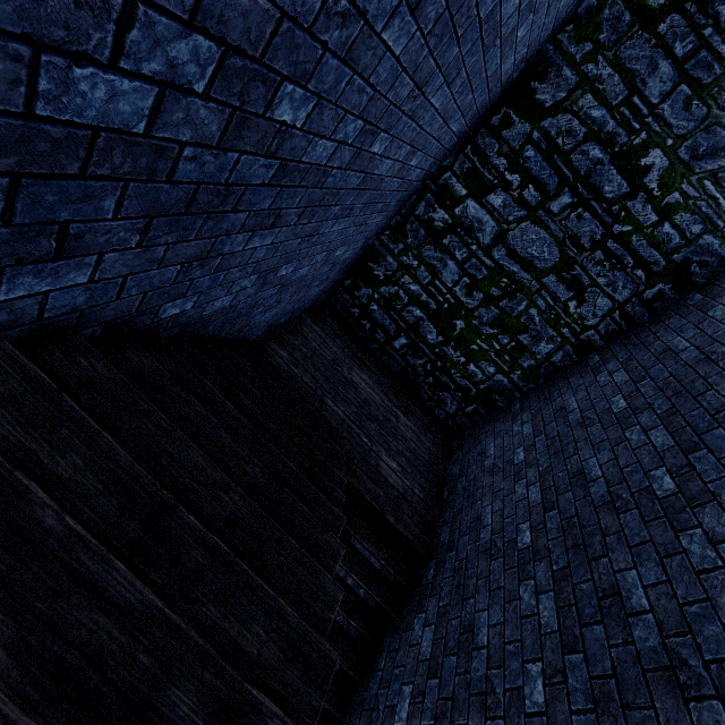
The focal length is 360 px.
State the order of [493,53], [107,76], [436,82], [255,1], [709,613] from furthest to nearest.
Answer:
[493,53] > [436,82] > [709,613] > [255,1] > [107,76]

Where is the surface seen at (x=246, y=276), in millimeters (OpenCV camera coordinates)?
(-996, -734, 3109)

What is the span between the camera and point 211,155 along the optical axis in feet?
5.29

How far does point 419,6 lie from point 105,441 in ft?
8.59

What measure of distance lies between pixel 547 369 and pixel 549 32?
15.8 ft

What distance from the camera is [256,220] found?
243cm

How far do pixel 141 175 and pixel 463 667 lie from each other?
457 centimetres

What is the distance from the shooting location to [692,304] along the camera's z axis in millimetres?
5121

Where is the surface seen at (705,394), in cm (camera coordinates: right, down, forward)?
(359, 34, 380)

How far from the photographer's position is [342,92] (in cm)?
202

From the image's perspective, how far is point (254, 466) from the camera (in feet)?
7.23

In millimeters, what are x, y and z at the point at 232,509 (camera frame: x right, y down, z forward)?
(-632, 715, 1766)

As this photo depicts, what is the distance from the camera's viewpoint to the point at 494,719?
2.92m

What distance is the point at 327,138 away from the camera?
7.55 ft

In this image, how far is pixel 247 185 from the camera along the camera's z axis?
2.02 m

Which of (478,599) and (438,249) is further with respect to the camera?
(438,249)

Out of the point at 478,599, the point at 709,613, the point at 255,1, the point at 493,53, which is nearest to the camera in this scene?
the point at 255,1

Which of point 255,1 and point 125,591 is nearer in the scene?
point 125,591

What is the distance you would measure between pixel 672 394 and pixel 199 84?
517 cm

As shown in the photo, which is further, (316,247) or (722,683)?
(316,247)

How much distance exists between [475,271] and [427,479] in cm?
369

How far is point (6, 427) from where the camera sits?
4.08 feet

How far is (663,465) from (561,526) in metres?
1.16
